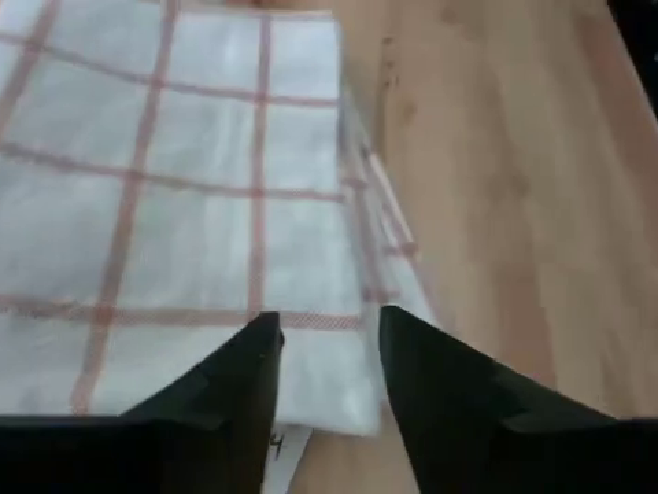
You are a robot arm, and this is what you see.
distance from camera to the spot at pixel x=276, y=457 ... 6.8 inches
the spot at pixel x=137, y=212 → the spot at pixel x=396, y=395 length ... 6.3 inches
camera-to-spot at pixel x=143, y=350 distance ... 7.1 inches
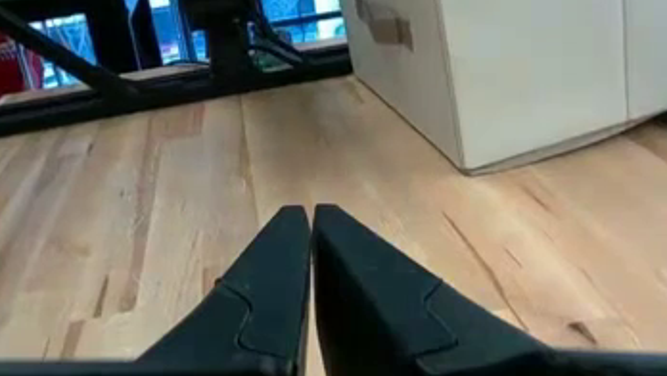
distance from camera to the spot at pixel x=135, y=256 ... 17.8 inches
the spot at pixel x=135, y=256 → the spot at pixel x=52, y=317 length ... 3.0 inches
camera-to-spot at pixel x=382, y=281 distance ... 3.1 inches
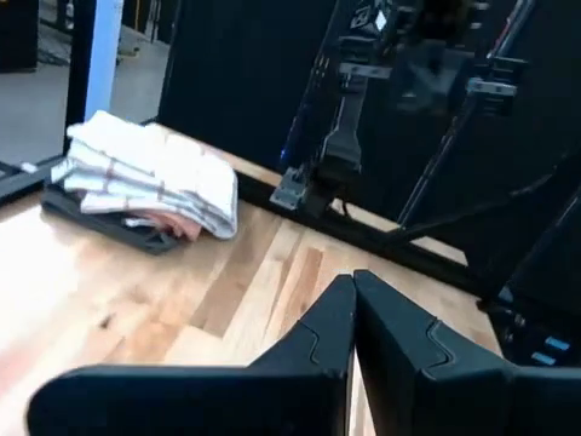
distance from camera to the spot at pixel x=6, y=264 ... 18.0 inches
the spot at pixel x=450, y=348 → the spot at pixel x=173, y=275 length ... 19.6 inches
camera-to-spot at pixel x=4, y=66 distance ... 105.5 inches
